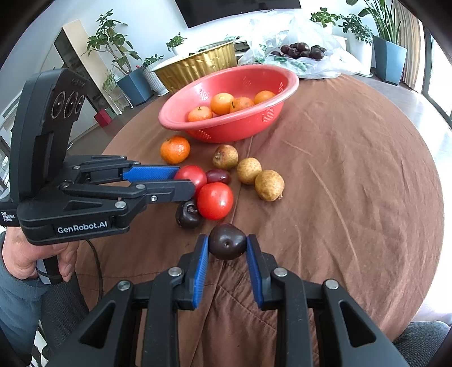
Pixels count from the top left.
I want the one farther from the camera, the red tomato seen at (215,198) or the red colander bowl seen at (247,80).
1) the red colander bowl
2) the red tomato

1) the red colander bowl

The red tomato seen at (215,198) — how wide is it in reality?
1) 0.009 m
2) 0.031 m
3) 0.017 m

2) 0.031 m

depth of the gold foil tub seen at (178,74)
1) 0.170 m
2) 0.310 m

2) 0.310 m

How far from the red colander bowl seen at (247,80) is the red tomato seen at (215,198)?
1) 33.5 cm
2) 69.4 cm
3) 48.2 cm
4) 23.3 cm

4) 23.3 cm

